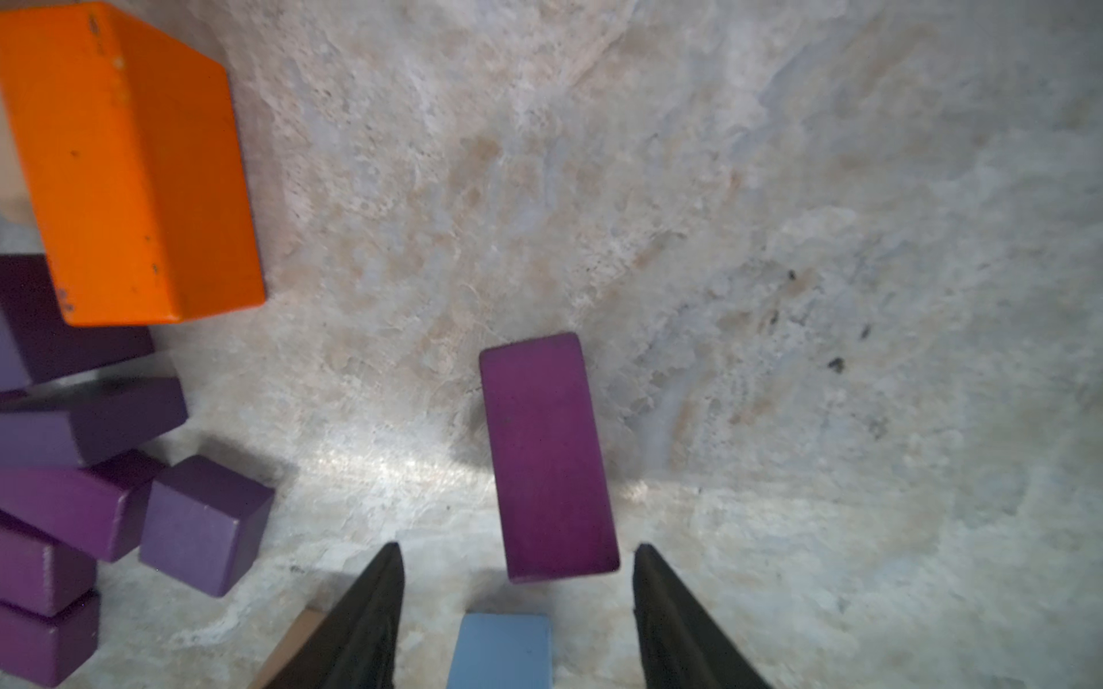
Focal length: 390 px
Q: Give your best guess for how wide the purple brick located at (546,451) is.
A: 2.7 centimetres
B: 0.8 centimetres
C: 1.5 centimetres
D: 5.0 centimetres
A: A
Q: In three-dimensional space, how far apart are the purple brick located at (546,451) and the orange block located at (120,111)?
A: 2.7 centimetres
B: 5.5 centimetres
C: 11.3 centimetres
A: C
